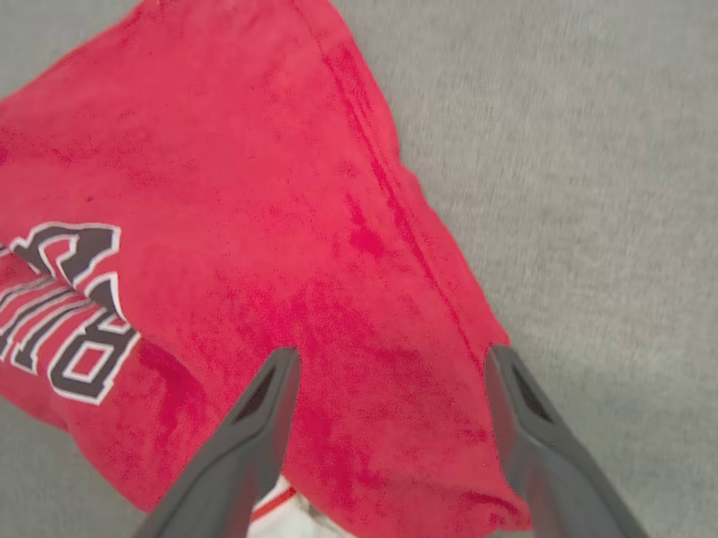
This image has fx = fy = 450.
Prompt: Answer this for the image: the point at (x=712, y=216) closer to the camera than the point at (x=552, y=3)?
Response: Yes.

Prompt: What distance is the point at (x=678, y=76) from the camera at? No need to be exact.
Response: Roughly 0.21m.

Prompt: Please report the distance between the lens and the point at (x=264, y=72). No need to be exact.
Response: Roughly 0.25m.

